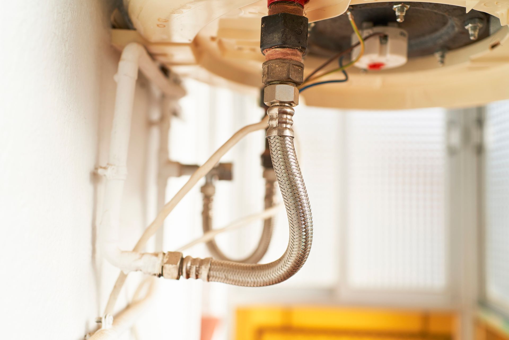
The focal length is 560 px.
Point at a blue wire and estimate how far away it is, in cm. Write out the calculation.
Location: (329, 80)
Endpoints: (299, 92), (345, 70)
Apparent span = √((345 - 299)² + (92 - 70)²) = 51 px
Actual span ≈ 4.6 cm
Depth = focal length × actual span / apparent span = 560 × 4.6 / 51 = 50.5 cm
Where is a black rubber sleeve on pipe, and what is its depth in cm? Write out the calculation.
Location: (284, 32)
Endpoints: (261, 31), (307, 33)
Apparent span = √((307 - 261)² + (33 - 31)²) = 46 px
Actual span ≈ 3.0 cm
Depth = focal length × actual span / apparent span = 560 × 3.0 / 46 = 36.5 cm
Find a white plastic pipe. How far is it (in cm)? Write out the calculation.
Location: (119, 157)
Endpoints: (119, 267), (135, 43)
Apparent span = √((135 - 119)² + (267 - 43)²) = 225 px
Actual span ≈ 16.5 cm
Depth = focal length × actual span / apparent span = 560 × 16.5 / 225 = 41.1 cm
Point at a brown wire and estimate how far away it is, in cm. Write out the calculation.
Location: (340, 54)
Endpoints: (302, 82), (381, 32)
Apparent span = √((381 - 302)² + (82 - 32)²) = 93 px
Actual span ≈ 8.0 cm
Depth = focal length × actual span / apparent span = 560 × 8.0 / 93 = 48.2 cm
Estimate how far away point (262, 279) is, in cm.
40.1
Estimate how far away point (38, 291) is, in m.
0.337
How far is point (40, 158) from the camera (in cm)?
33.4
